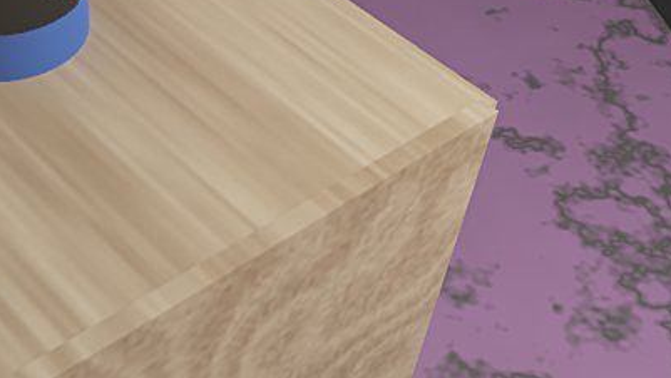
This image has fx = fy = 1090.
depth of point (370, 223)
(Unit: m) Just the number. 0.287
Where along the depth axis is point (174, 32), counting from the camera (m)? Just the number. 0.311
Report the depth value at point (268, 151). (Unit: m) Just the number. 0.280
